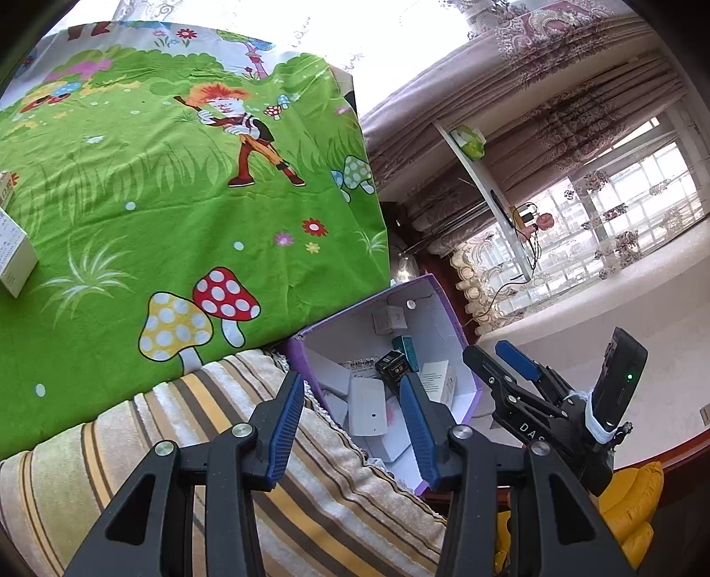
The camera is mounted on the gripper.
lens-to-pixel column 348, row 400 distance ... 353 millimetres
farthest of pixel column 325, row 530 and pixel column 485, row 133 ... Pixel column 485, row 133
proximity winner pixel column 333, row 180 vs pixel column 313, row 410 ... Pixel column 313, row 410
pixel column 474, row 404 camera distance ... 427 millimetres
